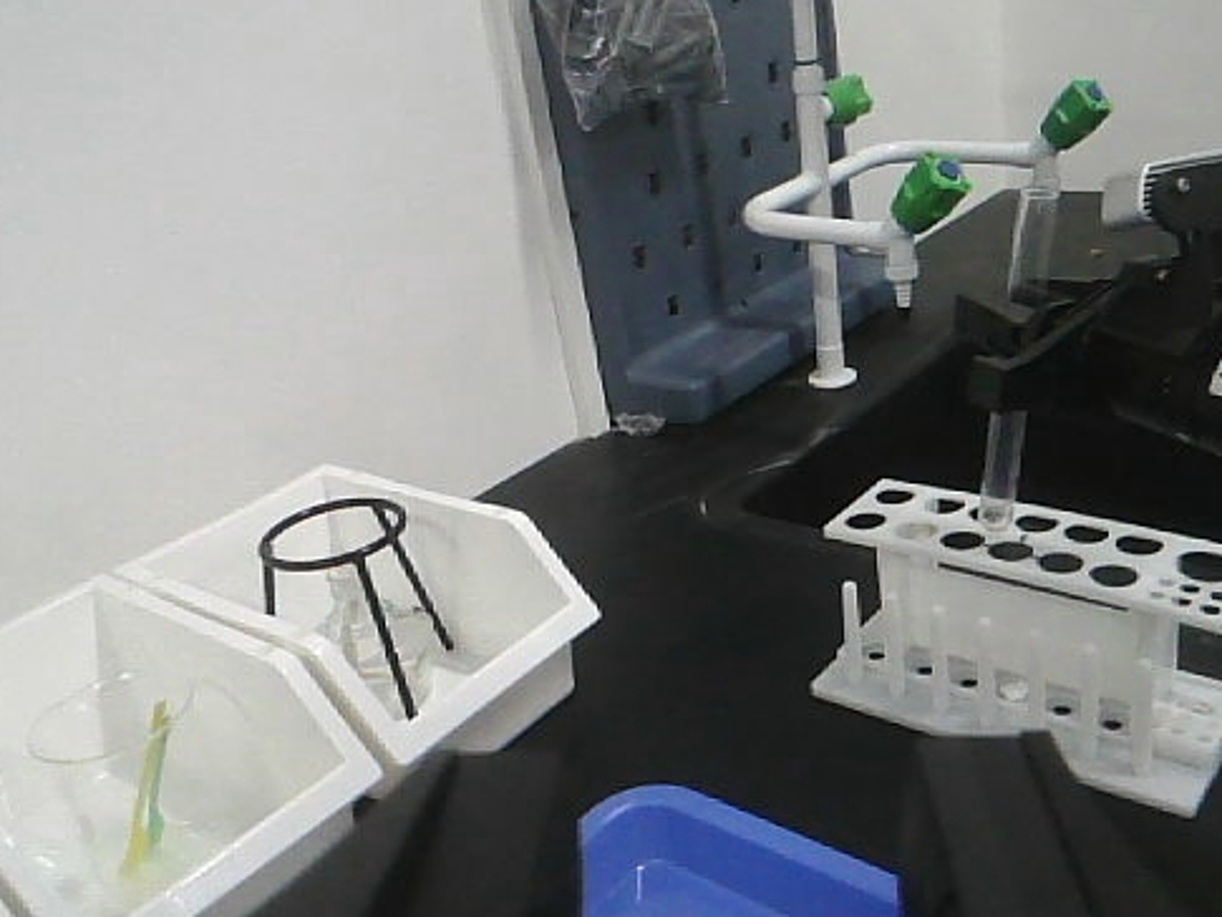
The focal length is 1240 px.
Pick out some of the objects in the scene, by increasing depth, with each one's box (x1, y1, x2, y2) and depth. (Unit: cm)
clear plastic beaker: [5, 670, 252, 914], 61.1 cm
yellow-green stick: [121, 700, 174, 874], 62.8 cm
black ring stand: [257, 496, 454, 718], 72.8 cm
white plastic bin: [118, 466, 600, 786], 75.2 cm

